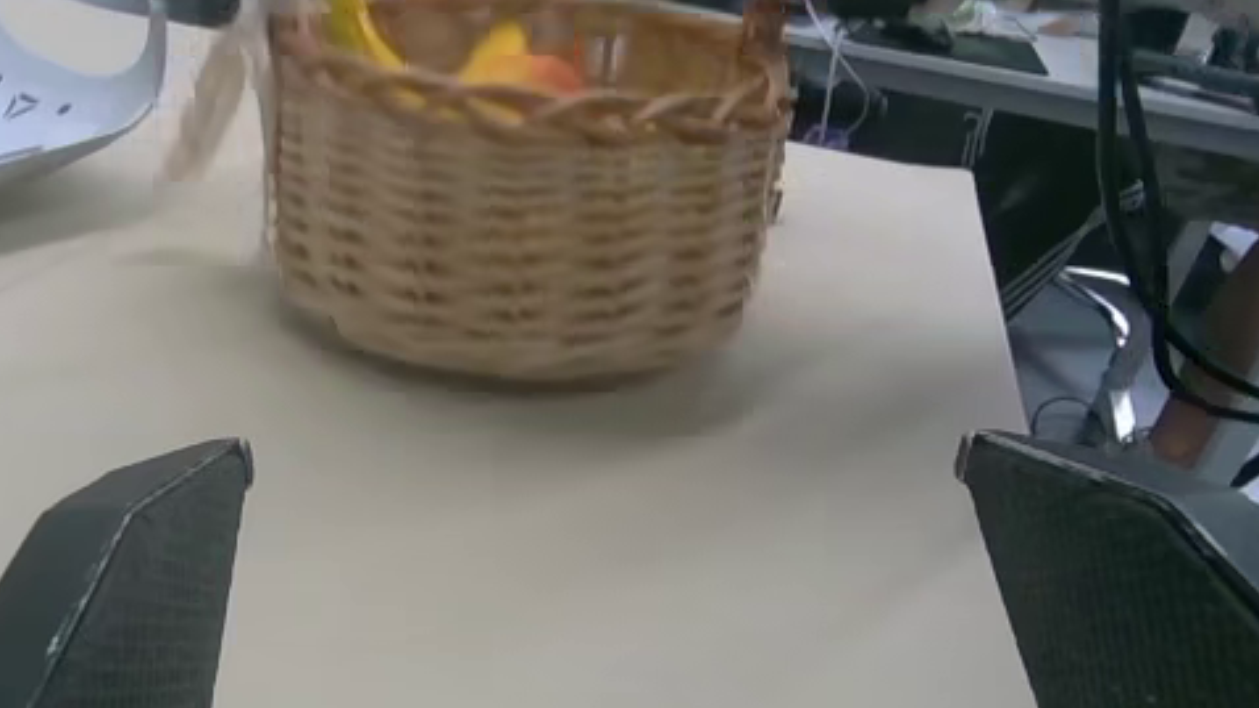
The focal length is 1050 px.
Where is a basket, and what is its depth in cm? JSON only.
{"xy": [528, 235], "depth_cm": 32.8}
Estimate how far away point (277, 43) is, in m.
0.34
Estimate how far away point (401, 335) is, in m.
0.35
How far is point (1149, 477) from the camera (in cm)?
7.8
